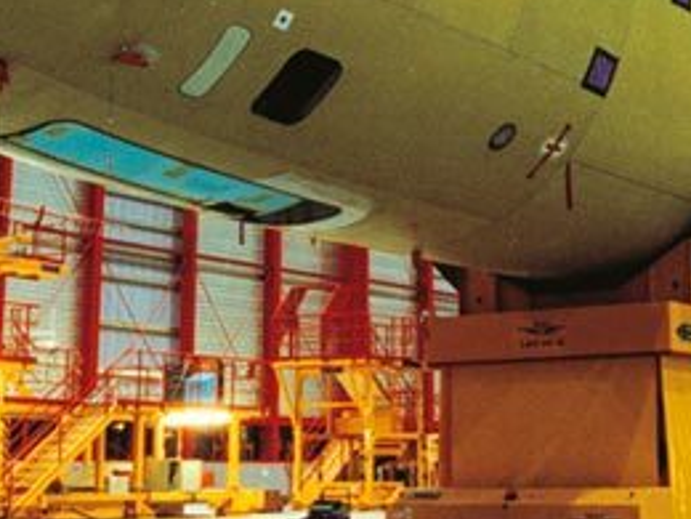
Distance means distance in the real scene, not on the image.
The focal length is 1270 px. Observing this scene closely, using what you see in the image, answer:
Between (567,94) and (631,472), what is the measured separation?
6.62 ft

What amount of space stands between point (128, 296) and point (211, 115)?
32440 mm

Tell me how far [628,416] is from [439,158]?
6.26 ft

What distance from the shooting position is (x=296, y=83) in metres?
4.47

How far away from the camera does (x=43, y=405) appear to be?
25.1 meters

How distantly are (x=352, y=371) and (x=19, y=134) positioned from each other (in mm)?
22175

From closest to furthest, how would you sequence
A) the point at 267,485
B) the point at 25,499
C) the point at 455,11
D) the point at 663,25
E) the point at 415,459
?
the point at 455,11 → the point at 663,25 → the point at 25,499 → the point at 415,459 → the point at 267,485

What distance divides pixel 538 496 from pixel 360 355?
20.1 meters

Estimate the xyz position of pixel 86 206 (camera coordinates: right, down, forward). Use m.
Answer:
(-6.93, -1.43, 35.35)

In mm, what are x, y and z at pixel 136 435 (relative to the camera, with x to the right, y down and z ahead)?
(-4029, 3432, 25394)

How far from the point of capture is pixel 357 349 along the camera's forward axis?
28196 mm

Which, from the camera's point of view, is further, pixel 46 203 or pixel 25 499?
pixel 46 203

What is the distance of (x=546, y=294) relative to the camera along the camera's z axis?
6.91 metres

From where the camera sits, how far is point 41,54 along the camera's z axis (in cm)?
396

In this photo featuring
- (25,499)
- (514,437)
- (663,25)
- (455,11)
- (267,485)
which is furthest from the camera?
(267,485)

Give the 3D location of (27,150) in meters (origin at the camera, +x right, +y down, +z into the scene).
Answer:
(-1.09, -0.38, 4.57)

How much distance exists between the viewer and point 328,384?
3181 cm

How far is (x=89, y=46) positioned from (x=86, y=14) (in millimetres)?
136

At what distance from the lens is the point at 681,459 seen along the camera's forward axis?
620cm

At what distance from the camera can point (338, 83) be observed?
4.52 m

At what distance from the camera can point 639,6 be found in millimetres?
5416

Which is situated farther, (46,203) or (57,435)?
(46,203)
